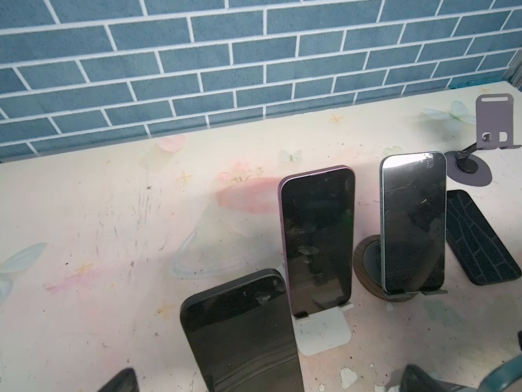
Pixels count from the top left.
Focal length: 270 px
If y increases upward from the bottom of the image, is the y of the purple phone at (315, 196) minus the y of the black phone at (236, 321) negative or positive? positive
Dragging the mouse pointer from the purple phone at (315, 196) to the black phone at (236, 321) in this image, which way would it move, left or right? left
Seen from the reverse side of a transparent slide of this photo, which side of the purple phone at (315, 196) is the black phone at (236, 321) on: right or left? right
